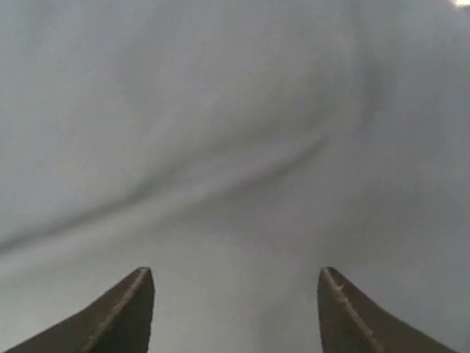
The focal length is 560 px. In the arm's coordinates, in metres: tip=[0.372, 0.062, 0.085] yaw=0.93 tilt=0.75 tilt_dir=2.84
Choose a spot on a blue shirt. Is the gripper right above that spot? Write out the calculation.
Blue shirt: at (155, 75)
Where the gripper would land: (291, 226)
Gap right in the picture ≈ -0.055 m
Gap up in the picture ≈ 0.059 m
Picture right, in the arm's axes = (cos(yaw), sin(yaw)) = (cos(0.93), sin(0.93)) = (0.598, 0.802)
Picture up, in the arm's axes = (-sin(yaw), cos(yaw)) = (-0.802, 0.598)
Move = gap right × picture right + gap up × picture up = -0.055 × (0.598, 0.802) + 0.059 × (-0.802, 0.598) = (-0.080, -0.009) m
Goal = tip + move = (0.372, 0.062) + (-0.080, -0.009) = (0.292, 0.053) m
Length of the move = √((-0.080)² + (-0.009)²) = 0.081 m
Lined up (within 0.02 m)? 0.081 ≥ 0.02, so no
